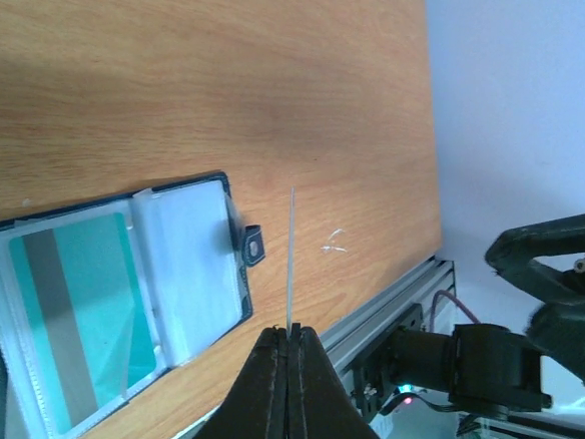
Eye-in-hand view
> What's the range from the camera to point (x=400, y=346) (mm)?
It's roughly 455 mm from the lens.
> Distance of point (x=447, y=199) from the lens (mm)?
The depth is 711 mm.
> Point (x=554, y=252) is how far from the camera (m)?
0.138 m or so.
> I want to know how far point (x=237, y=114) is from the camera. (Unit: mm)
273 mm from the camera.
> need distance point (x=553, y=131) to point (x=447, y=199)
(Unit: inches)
Somewhere around 7.5 in.
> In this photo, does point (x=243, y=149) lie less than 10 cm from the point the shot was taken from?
Nope.
